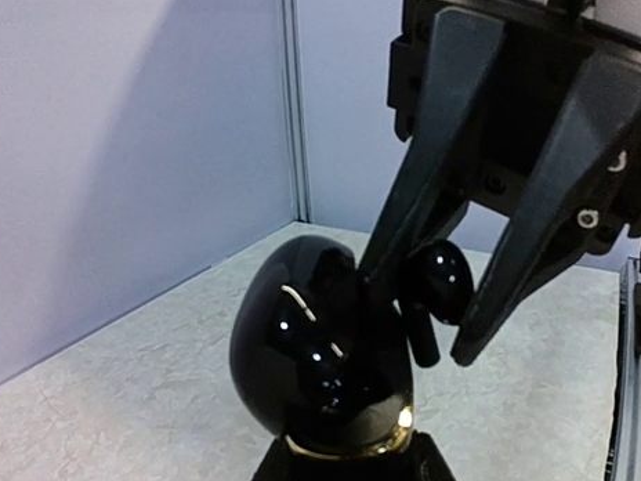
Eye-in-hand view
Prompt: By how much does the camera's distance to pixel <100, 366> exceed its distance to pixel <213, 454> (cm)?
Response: 14.5 centimetres

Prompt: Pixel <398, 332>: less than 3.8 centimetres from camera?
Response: no

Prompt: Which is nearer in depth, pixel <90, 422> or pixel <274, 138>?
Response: pixel <90, 422>

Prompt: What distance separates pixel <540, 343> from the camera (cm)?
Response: 56.9 centimetres

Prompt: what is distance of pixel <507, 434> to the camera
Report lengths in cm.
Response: 43.5 centimetres

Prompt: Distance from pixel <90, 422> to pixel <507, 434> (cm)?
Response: 46.9 centimetres

